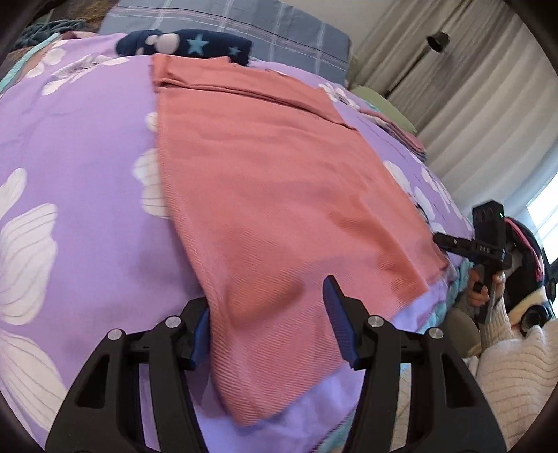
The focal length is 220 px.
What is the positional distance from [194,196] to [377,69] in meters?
1.82

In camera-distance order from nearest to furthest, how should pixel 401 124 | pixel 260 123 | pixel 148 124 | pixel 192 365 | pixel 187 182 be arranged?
pixel 192 365 → pixel 187 182 → pixel 148 124 → pixel 260 123 → pixel 401 124

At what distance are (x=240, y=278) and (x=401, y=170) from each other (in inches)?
17.30

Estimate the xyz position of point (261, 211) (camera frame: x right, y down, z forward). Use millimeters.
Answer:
(-11, -11, 157)

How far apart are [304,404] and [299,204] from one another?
0.495 feet

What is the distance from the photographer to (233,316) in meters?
0.10

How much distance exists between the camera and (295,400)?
92 mm

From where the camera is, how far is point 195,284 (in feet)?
0.36

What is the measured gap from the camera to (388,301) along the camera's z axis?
158 mm

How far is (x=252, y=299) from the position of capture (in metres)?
0.12

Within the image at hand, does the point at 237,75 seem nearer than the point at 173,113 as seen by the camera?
No

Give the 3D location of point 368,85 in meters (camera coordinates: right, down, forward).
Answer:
(0.717, -1.109, 1.304)

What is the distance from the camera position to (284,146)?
232 mm

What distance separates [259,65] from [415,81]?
1158mm

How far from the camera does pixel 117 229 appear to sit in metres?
0.10

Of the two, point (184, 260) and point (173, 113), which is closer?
point (184, 260)

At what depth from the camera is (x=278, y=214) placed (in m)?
0.16

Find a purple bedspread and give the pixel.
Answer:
(76, 167)
